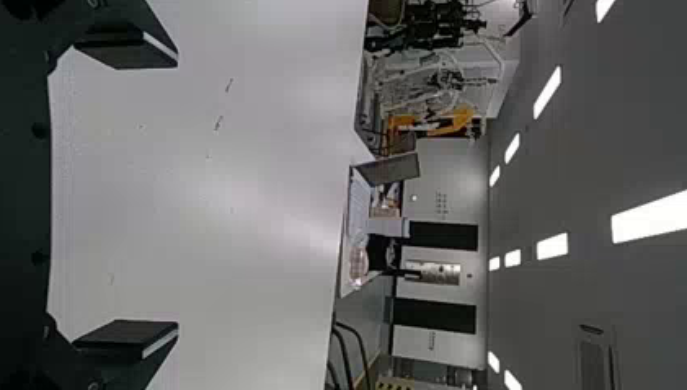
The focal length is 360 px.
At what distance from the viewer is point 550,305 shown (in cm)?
489.2

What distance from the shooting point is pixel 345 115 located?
2.348 ft

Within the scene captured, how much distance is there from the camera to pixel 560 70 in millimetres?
4926

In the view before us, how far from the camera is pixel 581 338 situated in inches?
149.99

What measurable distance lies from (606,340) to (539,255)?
2149 mm

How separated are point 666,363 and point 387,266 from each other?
2505 mm

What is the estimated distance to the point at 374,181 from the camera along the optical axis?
1.47 meters

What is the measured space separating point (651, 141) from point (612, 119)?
74.1 cm

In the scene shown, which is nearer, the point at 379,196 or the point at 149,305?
the point at 149,305

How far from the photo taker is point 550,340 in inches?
187.72

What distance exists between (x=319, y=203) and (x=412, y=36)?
10.275ft

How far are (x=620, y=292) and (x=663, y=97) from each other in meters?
1.73

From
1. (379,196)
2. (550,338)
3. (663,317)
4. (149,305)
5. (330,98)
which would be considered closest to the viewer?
(149,305)

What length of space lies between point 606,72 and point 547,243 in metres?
2.47

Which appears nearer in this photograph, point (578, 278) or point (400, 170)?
point (400, 170)

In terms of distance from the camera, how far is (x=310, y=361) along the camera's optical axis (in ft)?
1.84

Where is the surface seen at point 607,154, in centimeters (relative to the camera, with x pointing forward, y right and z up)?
(358.4, 272.6, 42.1)

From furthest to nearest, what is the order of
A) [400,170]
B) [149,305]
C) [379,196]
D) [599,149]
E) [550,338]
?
[550,338], [599,149], [379,196], [400,170], [149,305]

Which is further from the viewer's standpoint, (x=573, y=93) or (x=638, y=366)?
(x=573, y=93)

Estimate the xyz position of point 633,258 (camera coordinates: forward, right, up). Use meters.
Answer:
(3.031, 2.532, -0.556)

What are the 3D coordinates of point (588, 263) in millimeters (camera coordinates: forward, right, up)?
(3849, 2702, -758)

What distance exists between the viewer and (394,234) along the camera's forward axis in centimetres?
159.3

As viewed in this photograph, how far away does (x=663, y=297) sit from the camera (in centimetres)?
263.8
